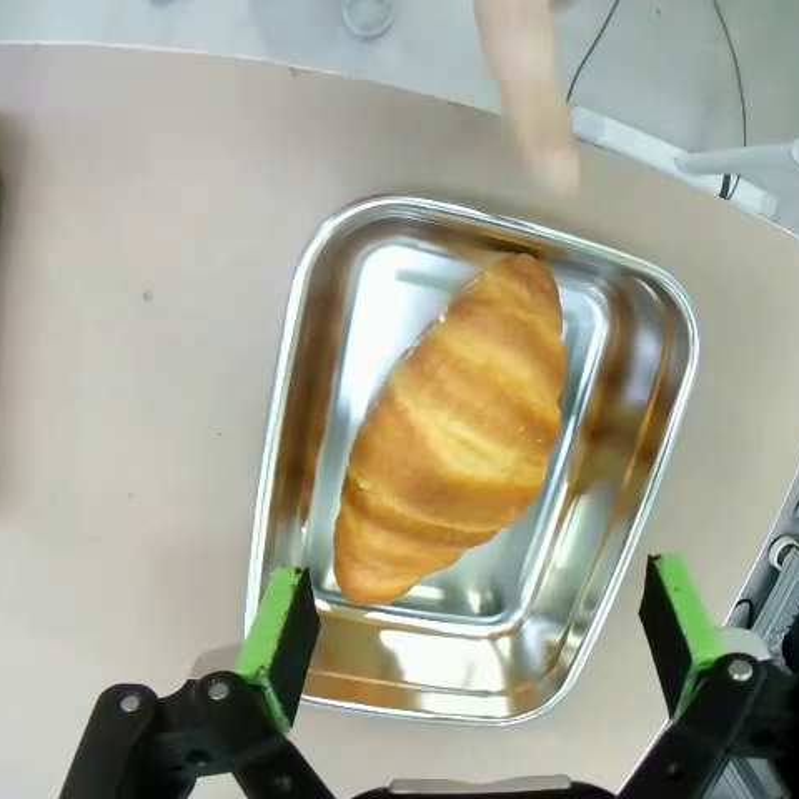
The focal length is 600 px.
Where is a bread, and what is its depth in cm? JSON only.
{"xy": [456, 436], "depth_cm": 18.7}
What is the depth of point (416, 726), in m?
0.285
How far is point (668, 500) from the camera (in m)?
0.259
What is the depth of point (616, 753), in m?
0.308
